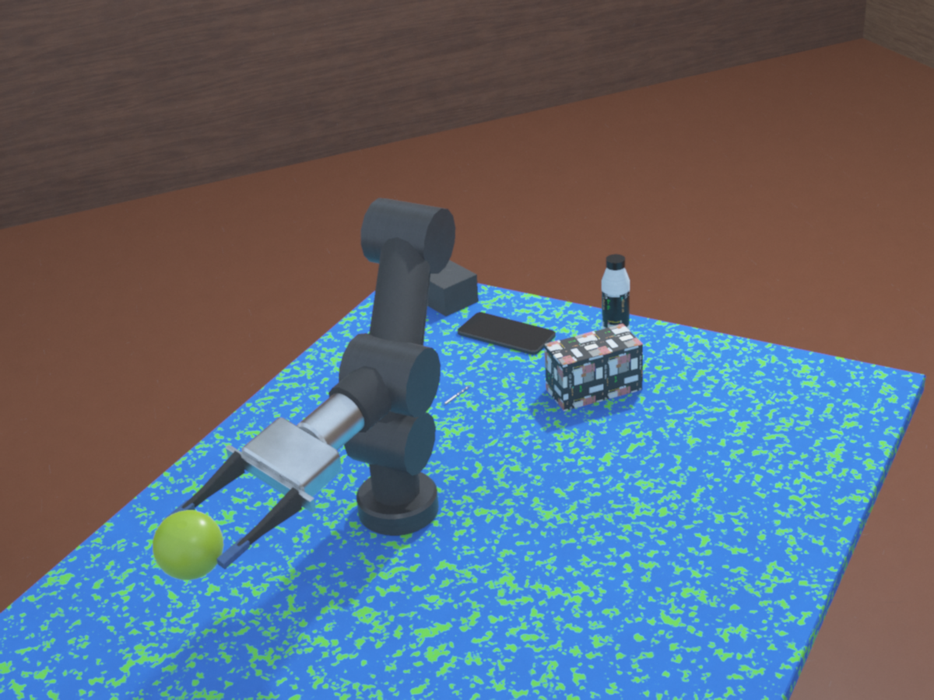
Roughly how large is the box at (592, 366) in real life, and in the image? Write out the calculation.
Physical span ≈ 14.5 cm
Edge pixels: (546, 379), (642, 354)
Apparent span = √((642 - 546)² + (379 - 354)²) = 99 px
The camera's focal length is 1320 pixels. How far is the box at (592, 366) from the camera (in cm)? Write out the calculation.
Depth = focal length · physical span / apparent span = 1320 · 14.5 / 99 = 193.3 cm
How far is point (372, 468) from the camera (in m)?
1.691
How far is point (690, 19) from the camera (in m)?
4.805
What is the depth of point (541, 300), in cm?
220.9
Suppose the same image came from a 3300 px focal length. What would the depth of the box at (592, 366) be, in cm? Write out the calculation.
Depth = focal length · physical span / apparent span = 3300 · 14.5 / 99 = 483.3 cm
